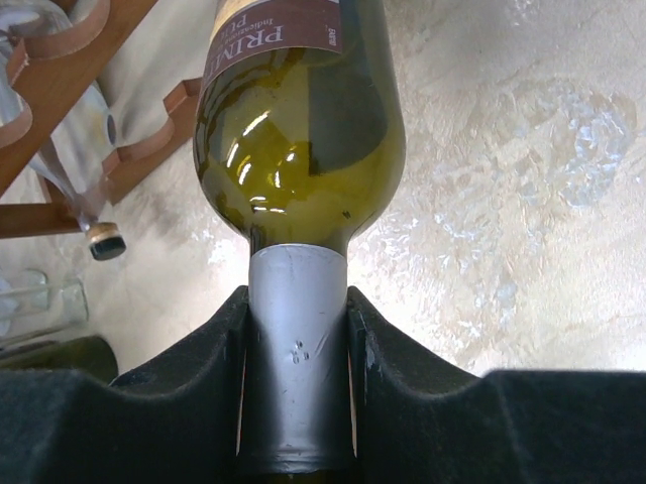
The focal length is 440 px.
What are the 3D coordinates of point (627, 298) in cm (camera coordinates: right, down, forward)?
(15.6, 2.9, 22.9)

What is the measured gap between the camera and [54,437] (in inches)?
1.35

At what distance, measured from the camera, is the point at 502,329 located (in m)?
0.261

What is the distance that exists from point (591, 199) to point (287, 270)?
0.626 feet

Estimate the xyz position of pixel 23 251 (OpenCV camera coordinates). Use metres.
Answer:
(-0.393, 0.013, 0.553)

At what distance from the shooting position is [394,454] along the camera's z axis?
0.070 meters

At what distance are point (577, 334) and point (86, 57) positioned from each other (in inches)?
12.16

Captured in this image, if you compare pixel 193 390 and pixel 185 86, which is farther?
pixel 185 86

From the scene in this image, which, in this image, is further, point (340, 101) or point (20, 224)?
point (20, 224)

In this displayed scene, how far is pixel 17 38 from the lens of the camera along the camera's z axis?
0.401 metres

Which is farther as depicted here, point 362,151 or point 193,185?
point 193,185

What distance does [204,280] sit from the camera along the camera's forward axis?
15.14 inches

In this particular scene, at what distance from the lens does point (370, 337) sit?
0.098 m

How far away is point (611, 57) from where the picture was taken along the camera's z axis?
0.733 feet

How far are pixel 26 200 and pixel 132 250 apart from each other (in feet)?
0.720

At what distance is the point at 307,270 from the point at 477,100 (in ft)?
0.621

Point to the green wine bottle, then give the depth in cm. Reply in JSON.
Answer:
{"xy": [301, 131], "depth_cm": 12.2}

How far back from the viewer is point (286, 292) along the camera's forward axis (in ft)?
0.379
